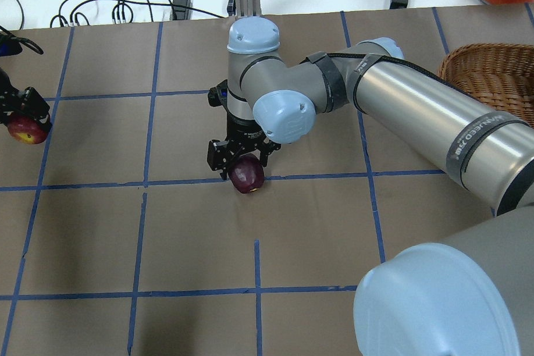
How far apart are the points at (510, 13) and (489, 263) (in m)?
1.08
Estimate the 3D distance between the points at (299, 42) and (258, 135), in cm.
43.2
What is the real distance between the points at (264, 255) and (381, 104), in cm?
42.3
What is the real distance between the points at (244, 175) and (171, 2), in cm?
66.9
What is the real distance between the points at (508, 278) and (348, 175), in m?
0.66
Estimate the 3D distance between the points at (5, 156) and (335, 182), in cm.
75.9
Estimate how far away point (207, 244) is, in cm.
82.9
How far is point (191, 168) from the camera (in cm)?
90.3
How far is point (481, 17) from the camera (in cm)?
103.6
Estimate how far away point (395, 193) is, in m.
0.86
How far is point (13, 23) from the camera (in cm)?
122.7
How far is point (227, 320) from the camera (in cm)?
76.7
